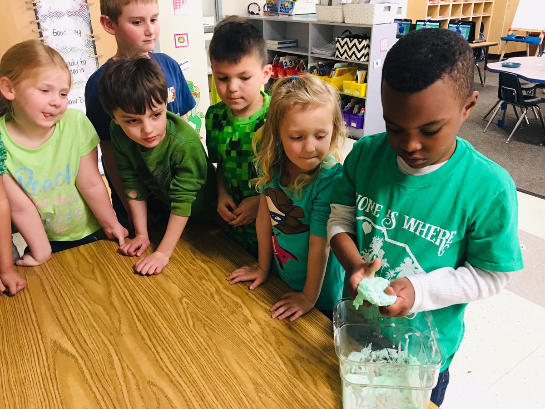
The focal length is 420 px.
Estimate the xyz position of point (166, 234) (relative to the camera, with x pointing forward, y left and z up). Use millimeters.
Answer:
(1303, 331, -94)

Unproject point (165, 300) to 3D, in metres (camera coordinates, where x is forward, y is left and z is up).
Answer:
(1.10, 0.28, -0.25)

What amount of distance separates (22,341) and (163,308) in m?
0.33

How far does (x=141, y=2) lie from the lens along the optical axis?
1.48m

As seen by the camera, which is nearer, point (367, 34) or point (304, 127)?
point (304, 127)

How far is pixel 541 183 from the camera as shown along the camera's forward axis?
12.8 feet

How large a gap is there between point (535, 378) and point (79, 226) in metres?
2.06

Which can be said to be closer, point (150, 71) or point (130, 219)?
point (150, 71)

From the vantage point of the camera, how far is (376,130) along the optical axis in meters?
5.06

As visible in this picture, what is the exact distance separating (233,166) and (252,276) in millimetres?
398

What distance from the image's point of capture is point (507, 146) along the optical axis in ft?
15.8

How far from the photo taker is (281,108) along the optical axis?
3.49 feet

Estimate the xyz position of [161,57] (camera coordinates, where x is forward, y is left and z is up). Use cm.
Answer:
(172, 46, 60)

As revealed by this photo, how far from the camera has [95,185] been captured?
4.43 ft

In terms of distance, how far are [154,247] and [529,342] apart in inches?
76.3

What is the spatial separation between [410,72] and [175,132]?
2.64ft

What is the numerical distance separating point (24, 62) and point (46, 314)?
0.70 metres

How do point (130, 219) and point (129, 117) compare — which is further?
point (130, 219)

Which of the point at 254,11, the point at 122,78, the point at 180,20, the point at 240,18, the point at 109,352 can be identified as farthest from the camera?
the point at 254,11

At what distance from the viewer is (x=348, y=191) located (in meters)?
0.99

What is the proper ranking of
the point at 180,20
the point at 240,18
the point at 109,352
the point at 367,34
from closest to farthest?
the point at 109,352 → the point at 240,18 → the point at 180,20 → the point at 367,34

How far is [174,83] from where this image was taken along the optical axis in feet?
5.72

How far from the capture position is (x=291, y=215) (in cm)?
115
